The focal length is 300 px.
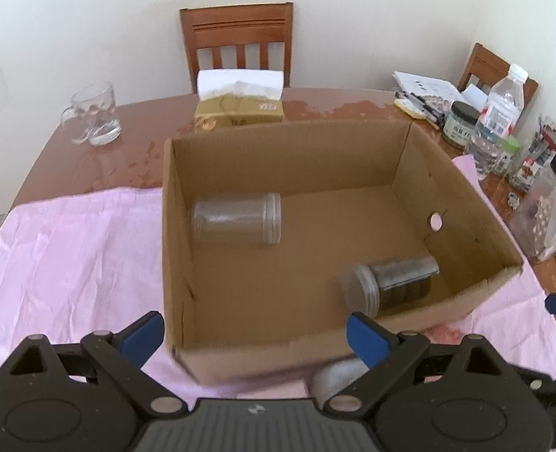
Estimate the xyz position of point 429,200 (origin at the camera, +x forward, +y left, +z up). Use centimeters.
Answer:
(33.2, -18.2, 3.3)

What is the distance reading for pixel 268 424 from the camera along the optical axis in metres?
0.051

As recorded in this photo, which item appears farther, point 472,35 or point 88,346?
point 472,35

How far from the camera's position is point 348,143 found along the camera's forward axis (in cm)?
33.5

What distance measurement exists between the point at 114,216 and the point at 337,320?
0.287 meters

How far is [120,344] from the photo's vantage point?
0.298 ft

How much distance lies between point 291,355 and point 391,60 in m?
1.287

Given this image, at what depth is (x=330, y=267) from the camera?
31.4 centimetres

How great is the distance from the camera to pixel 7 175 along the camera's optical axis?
1022mm

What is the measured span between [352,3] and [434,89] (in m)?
0.444

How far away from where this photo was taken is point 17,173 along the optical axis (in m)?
1.039

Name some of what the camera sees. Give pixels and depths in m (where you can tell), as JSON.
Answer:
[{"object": "cardboard box", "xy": [475, 213], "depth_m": 0.260}, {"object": "glass mug", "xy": [94, 111]}, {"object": "empty jar", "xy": [237, 223], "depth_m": 0.301}, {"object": "water bottle", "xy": [497, 119]}, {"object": "dark-lidded jar", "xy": [459, 124], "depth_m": 0.479}, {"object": "round wooden worktop", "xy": [341, 105], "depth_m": 0.572}]

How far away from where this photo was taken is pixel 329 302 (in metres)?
0.288

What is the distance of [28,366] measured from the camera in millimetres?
62

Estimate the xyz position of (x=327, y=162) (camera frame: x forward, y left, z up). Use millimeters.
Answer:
(351, -59, 74)

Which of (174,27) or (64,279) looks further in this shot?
(174,27)

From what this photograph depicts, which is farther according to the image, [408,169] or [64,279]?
[408,169]

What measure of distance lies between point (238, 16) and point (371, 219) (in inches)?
34.24
